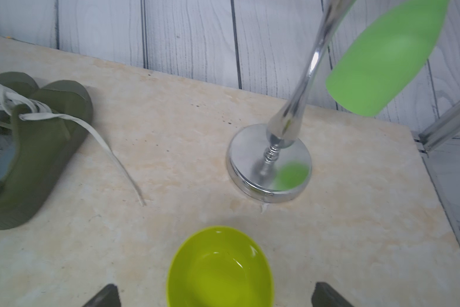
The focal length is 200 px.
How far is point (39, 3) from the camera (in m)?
0.45
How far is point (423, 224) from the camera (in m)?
0.32
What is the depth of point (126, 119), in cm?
37.1
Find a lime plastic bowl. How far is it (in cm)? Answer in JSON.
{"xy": [219, 270], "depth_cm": 24.7}
